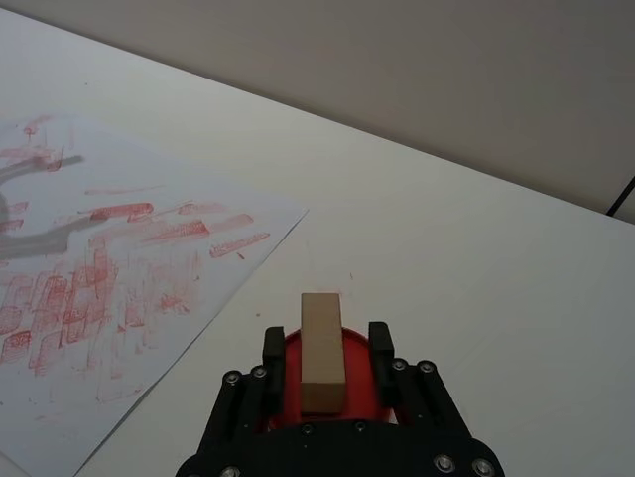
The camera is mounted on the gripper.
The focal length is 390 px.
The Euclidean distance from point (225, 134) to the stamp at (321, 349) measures 278 millimeters.
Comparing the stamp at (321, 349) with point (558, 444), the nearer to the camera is the stamp at (321, 349).
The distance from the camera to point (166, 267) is 259 millimeters.
